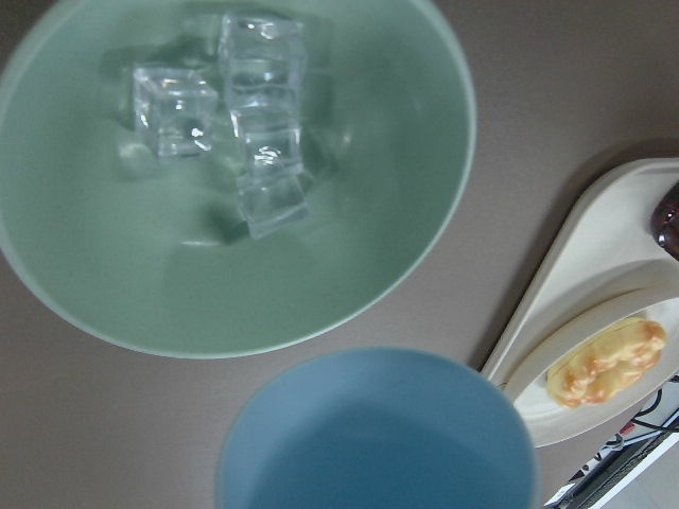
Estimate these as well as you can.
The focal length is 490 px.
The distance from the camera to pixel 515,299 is 32 centimetres.
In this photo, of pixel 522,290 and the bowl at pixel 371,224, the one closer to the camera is the bowl at pixel 371,224.
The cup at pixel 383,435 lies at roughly 16 centimetres from the camera.
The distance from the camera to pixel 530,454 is 16 centimetres.
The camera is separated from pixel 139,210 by 18 centimetres.
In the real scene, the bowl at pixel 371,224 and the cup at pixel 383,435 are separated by 10 centimetres, point to point.
